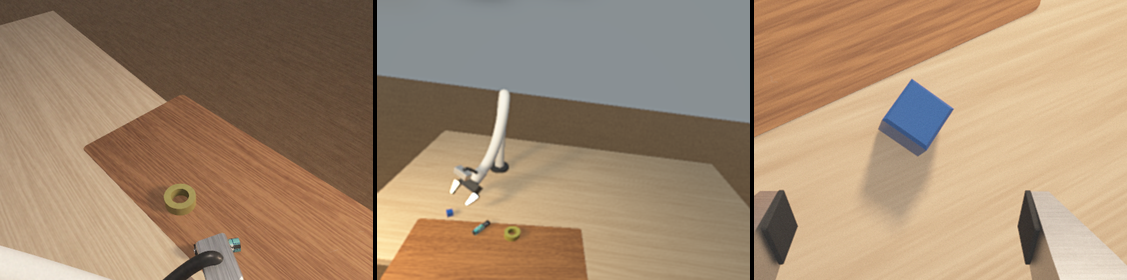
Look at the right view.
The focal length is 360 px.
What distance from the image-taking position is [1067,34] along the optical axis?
204 millimetres

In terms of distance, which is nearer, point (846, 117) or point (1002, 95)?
point (846, 117)

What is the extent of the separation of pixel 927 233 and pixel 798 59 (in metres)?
0.098

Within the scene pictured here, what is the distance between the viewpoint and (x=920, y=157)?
0.171m

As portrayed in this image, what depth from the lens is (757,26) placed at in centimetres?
16.2

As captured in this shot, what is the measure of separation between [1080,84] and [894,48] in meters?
0.104

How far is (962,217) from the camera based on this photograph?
0.171 metres

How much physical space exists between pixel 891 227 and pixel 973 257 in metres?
0.041

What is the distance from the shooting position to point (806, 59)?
165 millimetres

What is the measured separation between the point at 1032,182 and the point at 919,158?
0.059m

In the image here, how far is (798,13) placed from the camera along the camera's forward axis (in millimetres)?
168

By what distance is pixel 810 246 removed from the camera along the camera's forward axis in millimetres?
153

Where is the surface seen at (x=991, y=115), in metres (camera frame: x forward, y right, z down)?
(0.184, 0.026, -0.012)

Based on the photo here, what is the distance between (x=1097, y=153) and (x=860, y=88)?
5.08 inches

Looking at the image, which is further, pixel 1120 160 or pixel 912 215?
pixel 1120 160

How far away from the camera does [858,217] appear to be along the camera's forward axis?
0.523ft

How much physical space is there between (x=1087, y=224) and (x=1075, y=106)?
0.207ft

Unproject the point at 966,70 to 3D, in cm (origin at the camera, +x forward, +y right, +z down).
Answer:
(18.5, 1.3, -3.6)

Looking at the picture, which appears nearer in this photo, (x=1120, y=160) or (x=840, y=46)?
(x=840, y=46)

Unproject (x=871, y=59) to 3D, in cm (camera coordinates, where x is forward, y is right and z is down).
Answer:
(17.3, -3.3, -3.8)

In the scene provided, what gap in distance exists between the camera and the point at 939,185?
17.1 centimetres
